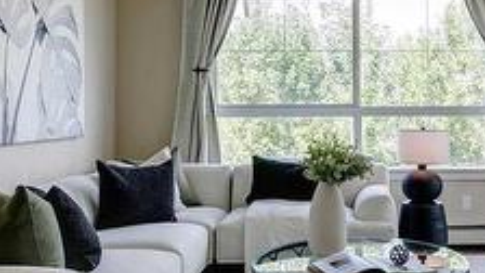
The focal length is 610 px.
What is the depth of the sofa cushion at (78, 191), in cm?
353.5
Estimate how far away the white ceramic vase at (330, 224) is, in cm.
293.4
